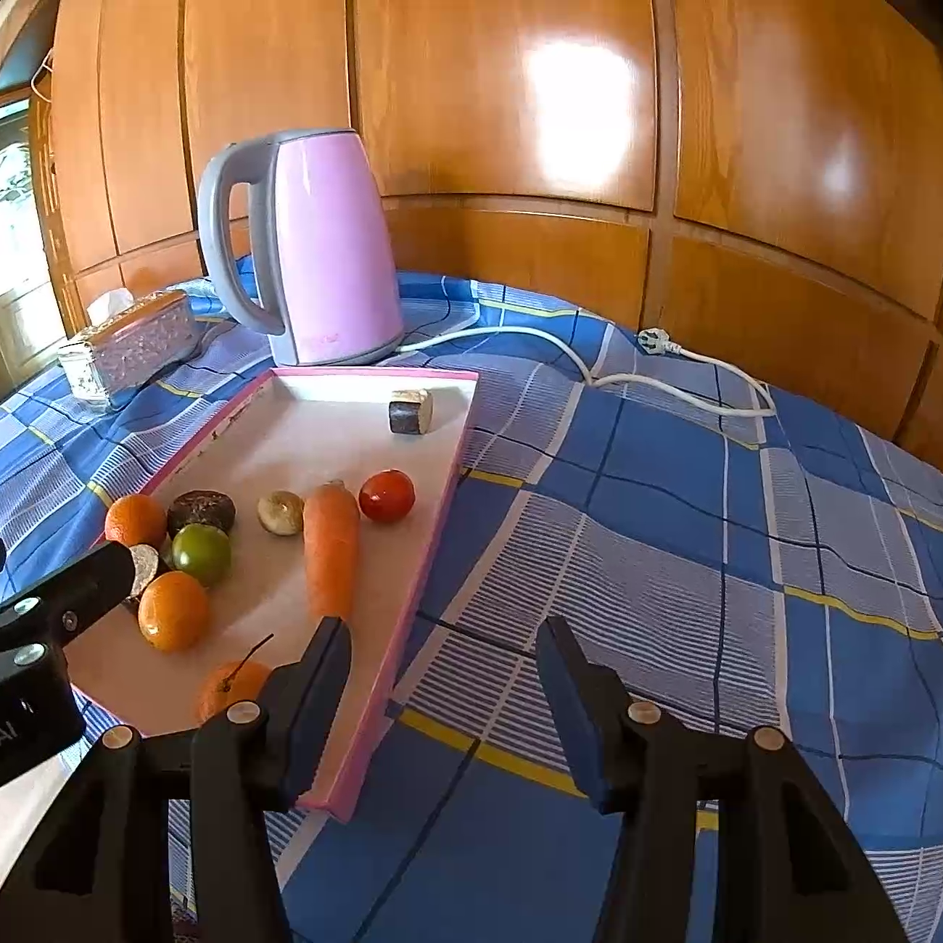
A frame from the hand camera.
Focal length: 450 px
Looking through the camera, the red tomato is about 0.236 meters away.
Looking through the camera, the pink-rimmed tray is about 0.333 meters away.
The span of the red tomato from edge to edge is 0.030 meters.
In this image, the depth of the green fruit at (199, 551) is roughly 0.201 meters.
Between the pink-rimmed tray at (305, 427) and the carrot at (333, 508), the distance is 0.139 meters.
